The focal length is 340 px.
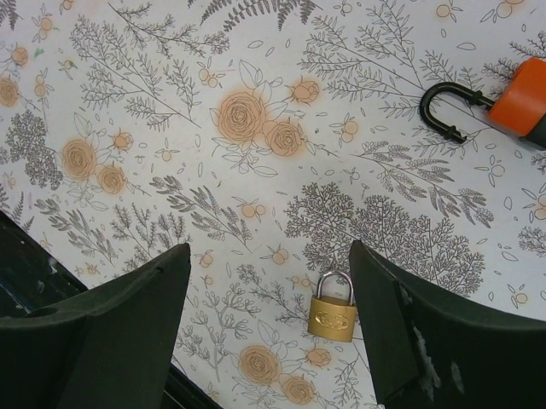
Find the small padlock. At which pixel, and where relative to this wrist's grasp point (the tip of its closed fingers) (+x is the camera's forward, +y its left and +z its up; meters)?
(333, 318), offset (0.119, -0.049, -0.069)

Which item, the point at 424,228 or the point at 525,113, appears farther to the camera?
the point at 424,228

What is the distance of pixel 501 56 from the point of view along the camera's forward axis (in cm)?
22.2

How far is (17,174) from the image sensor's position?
346 mm

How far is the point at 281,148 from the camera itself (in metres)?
0.27

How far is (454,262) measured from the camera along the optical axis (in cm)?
24.8

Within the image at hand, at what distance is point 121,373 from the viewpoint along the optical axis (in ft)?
0.27

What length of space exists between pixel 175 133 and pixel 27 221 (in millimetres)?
201

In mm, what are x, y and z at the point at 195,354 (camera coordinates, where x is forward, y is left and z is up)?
(320, 74, -141)

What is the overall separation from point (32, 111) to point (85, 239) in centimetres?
13.7

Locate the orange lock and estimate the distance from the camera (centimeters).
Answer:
(525, 102), 20.4 centimeters

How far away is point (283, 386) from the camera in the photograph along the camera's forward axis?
30.0 cm

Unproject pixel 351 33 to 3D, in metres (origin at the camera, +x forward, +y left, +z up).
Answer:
(0.244, -0.057, 0.128)

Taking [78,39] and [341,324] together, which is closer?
[341,324]

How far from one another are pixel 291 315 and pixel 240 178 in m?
0.12

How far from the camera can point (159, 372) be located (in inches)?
4.38

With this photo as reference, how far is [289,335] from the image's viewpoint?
0.29 meters

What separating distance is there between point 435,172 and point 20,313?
44.3cm

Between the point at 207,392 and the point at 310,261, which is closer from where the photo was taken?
the point at 310,261
